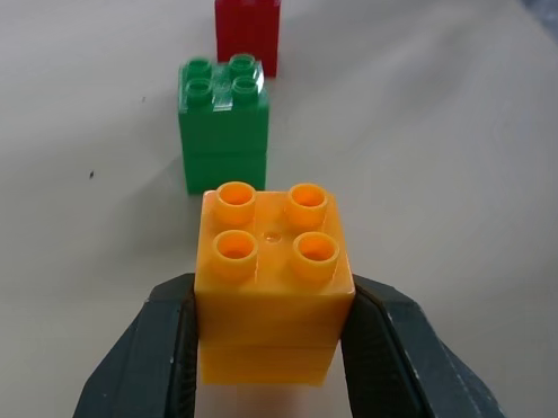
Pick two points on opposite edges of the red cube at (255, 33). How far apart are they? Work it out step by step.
Actual span ≈ 3.0 cm
Edges: (215, 33), (279, 33)
Span in pixels = 279 - 215 = 64 px
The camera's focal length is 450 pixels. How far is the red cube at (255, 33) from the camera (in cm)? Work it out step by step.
Distance = focal length × actual span / span in pixels = 450 × 3.0 / 64 = 21.1 cm
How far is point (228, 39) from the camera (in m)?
0.215
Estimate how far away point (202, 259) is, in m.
0.092
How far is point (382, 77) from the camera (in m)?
0.222
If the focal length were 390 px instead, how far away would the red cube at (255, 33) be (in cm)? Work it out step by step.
Distance = focal length × actual span / span in pixels = 390 × 3.0 / 64 = 18.3 cm
